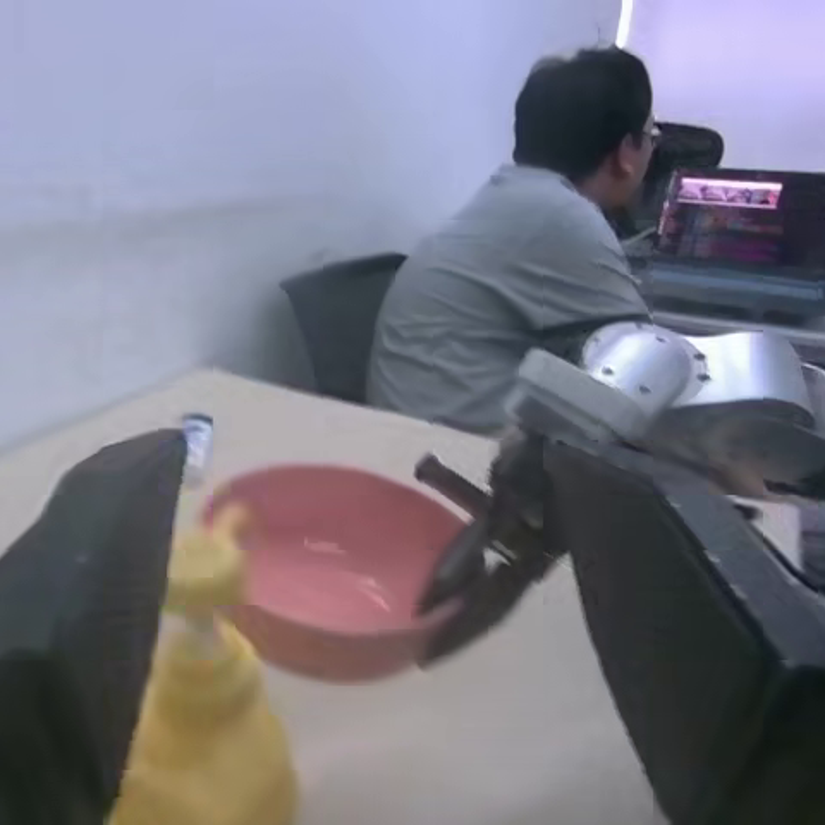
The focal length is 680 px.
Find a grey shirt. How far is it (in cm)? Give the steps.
Position in the image: (526, 265)
Endpoints: (370, 399), (603, 218)
Size in the image = √((603 − 370)² + (399 − 218)²) = 295 px
True size ≈ 44.9 cm
Distance from the camera = focal length × true size / size in the image = 680 × 44.9 / 295 = 103.5 cm
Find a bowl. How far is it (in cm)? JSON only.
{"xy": [344, 542], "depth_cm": 36.3}
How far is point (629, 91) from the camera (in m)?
0.983
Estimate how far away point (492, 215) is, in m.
1.008
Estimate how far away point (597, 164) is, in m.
1.020
